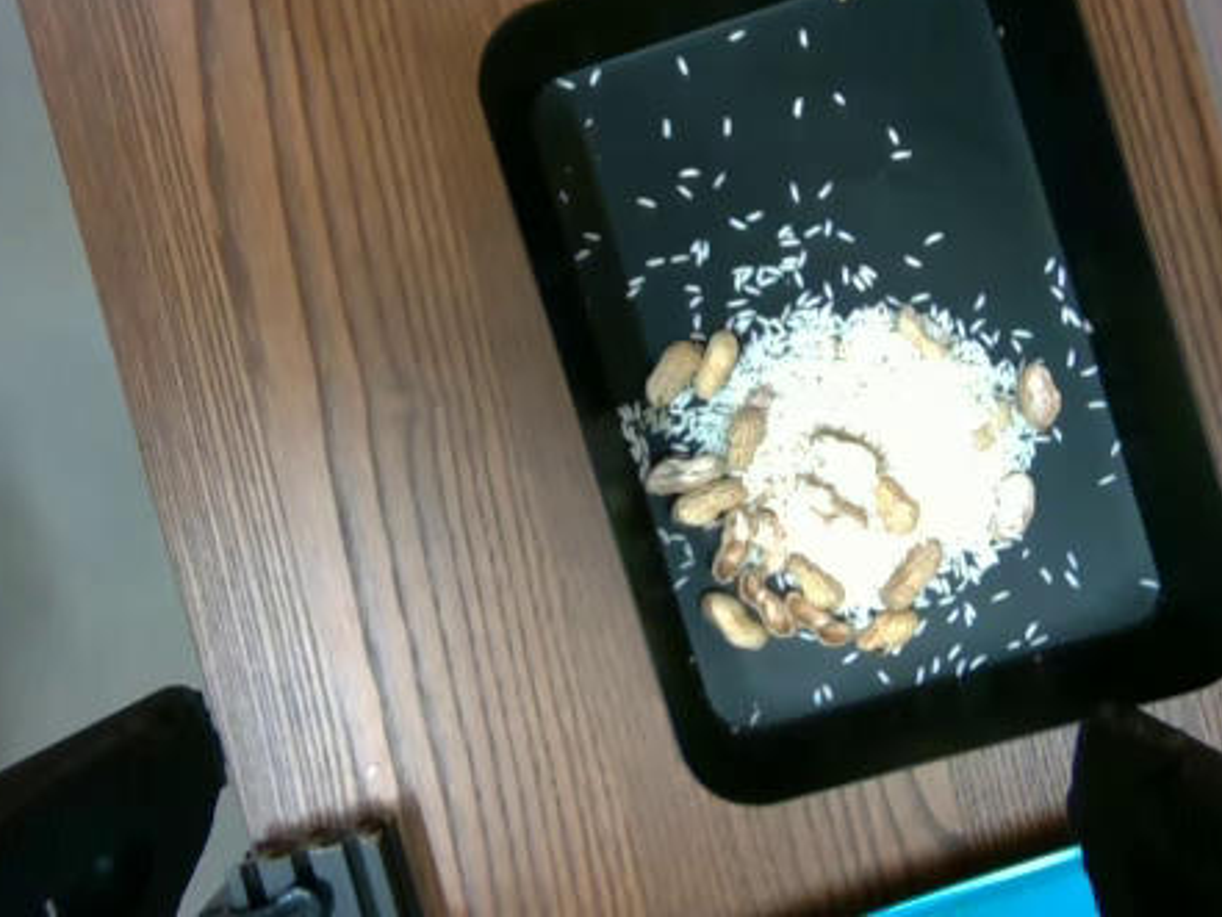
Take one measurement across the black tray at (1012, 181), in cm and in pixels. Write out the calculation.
Real span ≈ 19.4 cm
Edge pixels: (582, 427), (1148, 258)
Span in the image = √((1148 - 582)² + (427 - 258)²) = 591 px
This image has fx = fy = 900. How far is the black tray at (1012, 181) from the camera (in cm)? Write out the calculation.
Depth = focal length × real span / span in the image = 900 × 19.4 / 591 = 29.5 cm
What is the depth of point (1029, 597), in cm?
32.1
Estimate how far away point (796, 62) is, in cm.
32.0
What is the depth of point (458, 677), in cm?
33.8
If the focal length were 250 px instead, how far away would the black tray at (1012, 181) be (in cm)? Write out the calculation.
Depth = focal length × real span / span in the image = 250 × 19.4 / 591 = 8.2 cm
